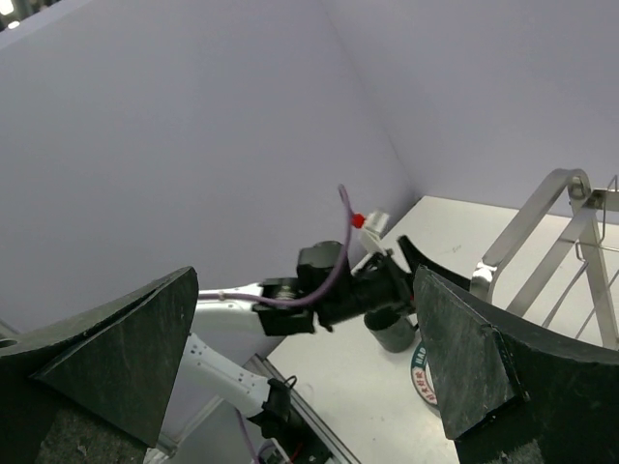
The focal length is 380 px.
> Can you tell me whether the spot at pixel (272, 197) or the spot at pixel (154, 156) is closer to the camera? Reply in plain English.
Going with the spot at pixel (154, 156).
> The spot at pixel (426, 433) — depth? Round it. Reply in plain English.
Somewhere near 0.67 m.
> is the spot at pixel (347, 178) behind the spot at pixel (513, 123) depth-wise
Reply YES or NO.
YES.
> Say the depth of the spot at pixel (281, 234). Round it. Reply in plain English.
Roughly 1.03 m.
